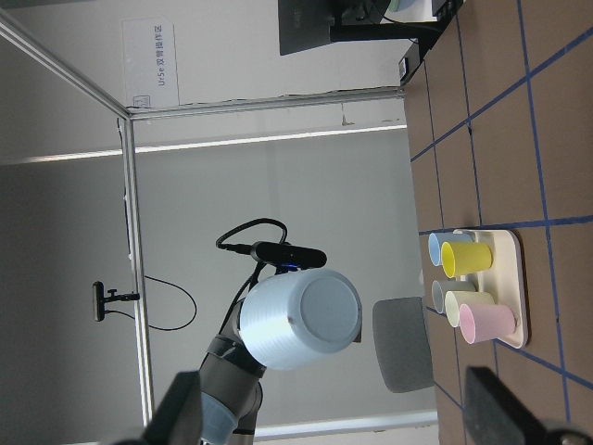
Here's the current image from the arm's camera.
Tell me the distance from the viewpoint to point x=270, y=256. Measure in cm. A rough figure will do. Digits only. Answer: 51
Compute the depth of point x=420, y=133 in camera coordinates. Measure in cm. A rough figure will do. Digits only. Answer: 129
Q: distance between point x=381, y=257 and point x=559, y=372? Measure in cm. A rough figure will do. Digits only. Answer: 183
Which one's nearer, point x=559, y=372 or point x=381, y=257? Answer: point x=559, y=372
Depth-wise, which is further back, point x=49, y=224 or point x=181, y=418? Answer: point x=49, y=224
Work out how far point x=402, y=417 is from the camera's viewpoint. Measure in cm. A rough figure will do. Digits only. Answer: 240
